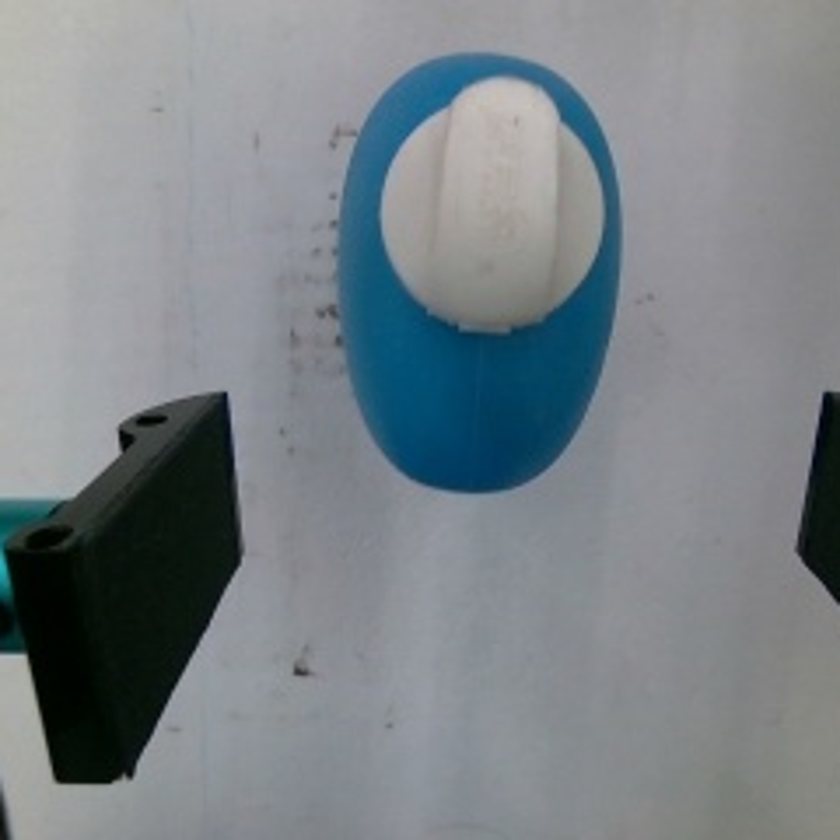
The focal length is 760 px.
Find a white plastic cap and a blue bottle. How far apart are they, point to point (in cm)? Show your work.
White plastic cap: at (495, 194), depth ≈ 10.1 cm
Blue bottle: at (477, 267), depth ≈ 10.6 cm
Gap across the image ≈ 0.9 cm
Depth gap = 10.6 - 10.1 = 0.5 cm
Total distance = sqrt(gap across the image^2 + depth gap^2) = sqrt(0.9^2 + 0.5^2) = 1.0 cm
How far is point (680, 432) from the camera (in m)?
0.305
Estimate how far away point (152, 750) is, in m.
0.310
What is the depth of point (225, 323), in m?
0.297
